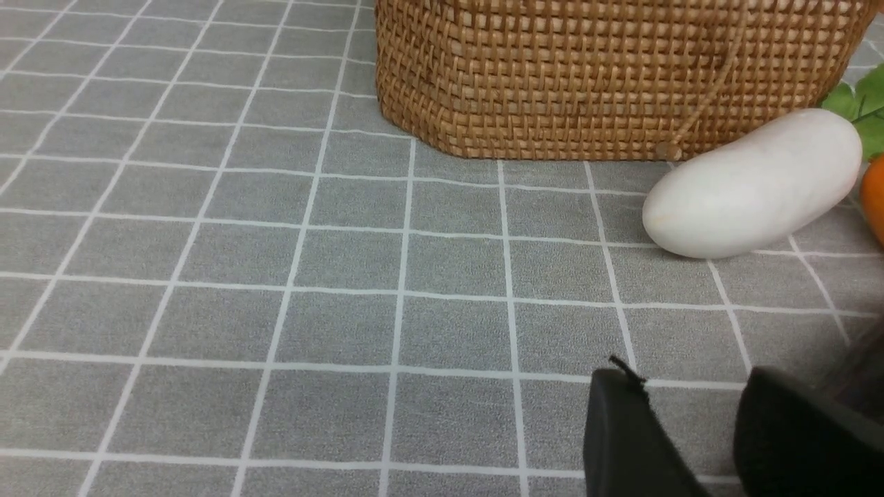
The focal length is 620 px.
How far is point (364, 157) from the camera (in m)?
0.331
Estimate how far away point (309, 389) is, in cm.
23.2
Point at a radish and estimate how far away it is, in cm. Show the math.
Position in the image: (753, 182)
Endpoints: (732, 141), (778, 238)
Size in pixels = √((778 − 732)² + (238 − 141)²) = 107 px
Actual size ≈ 5.0 cm
Distance from the camera = focal length × actual size / size in pixels = 620 × 5.0 / 107 = 29.0 cm
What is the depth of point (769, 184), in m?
0.274
